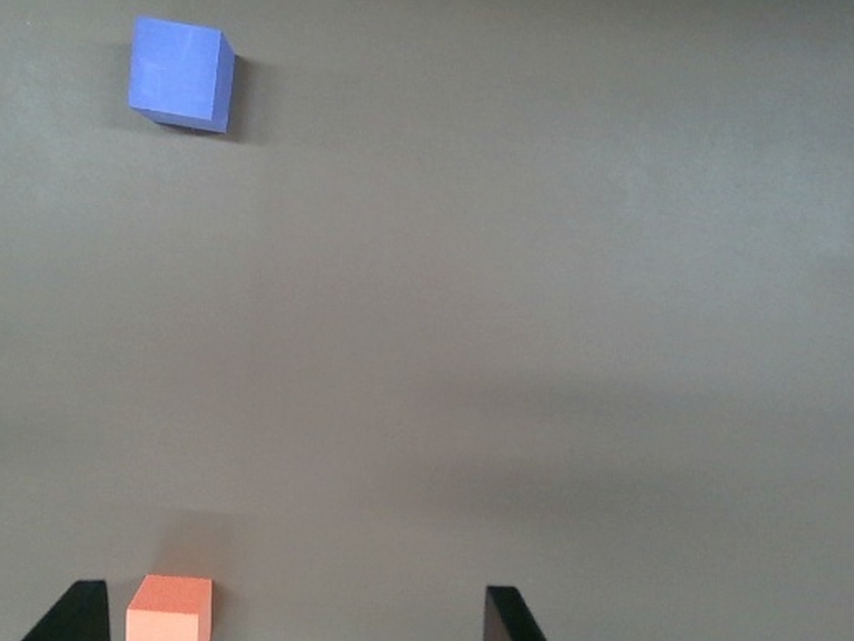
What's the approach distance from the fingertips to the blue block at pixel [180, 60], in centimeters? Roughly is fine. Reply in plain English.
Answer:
The along-axis distance from the fingertips to the blue block at pixel [180, 60] works out to 31 centimeters.
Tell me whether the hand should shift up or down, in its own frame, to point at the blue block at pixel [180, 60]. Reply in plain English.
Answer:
In the gripper's frame, the vertical direction toward the blue block at pixel [180, 60] is up.
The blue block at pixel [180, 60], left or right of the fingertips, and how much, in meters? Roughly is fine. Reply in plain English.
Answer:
Taken left-right from the claw, the blue block at pixel [180, 60] is located 0.10 meters to the left.
